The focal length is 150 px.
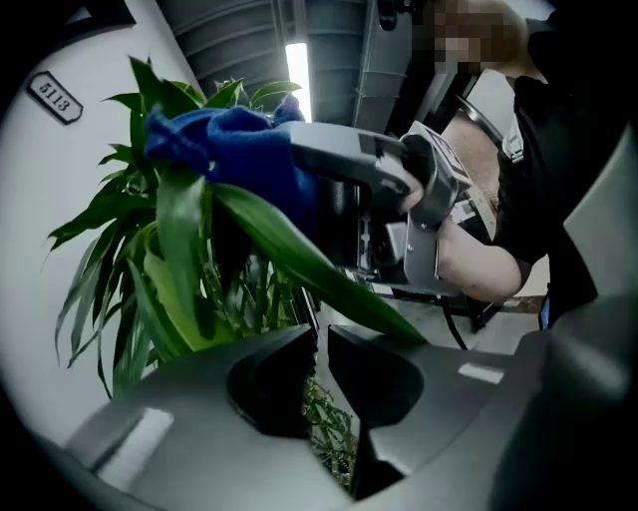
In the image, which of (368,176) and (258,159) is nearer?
(258,159)

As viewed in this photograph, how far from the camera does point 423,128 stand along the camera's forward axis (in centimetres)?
10.8

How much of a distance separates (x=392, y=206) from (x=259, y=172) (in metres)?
0.114

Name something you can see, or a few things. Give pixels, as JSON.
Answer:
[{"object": "long leaf", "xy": [299, 261]}]

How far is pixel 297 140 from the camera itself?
98mm

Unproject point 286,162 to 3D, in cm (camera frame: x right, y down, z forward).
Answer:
(-2.1, -5.9, 8.9)

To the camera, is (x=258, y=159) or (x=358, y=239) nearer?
(x=258, y=159)

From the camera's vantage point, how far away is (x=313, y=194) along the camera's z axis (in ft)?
0.399

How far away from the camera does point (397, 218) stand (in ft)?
0.416

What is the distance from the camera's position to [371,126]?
5.747 feet

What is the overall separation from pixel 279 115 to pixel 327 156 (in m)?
0.068

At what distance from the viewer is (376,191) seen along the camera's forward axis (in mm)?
120

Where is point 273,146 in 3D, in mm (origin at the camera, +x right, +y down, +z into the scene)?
(-28, -65, 80)

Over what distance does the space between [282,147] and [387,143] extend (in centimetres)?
9.1

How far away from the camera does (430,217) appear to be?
110 mm

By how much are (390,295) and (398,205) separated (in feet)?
17.801

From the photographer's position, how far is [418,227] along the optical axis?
0.114 meters
